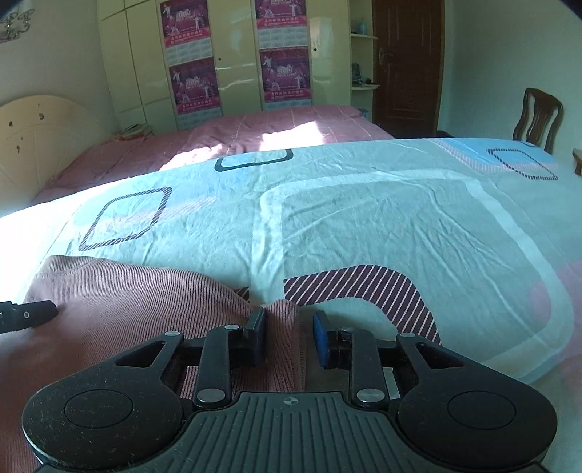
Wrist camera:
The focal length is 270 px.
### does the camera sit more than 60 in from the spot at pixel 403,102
yes

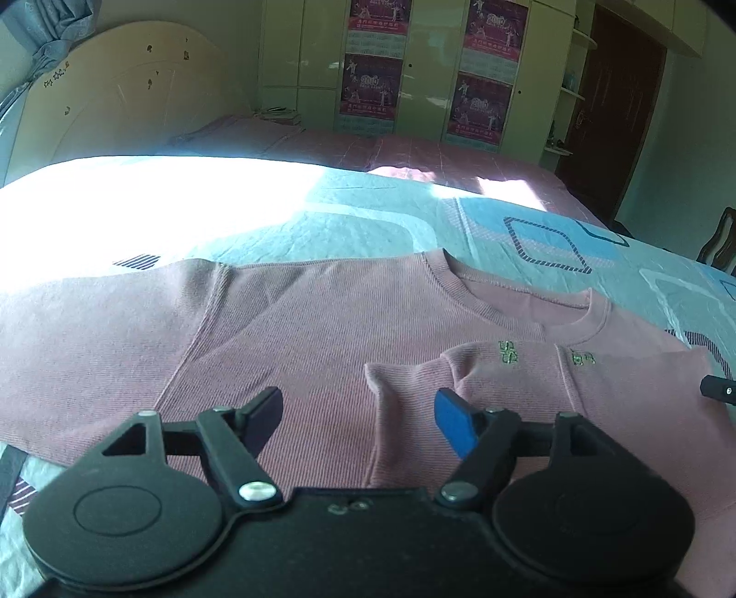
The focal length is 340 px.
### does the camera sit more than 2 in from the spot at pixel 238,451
yes

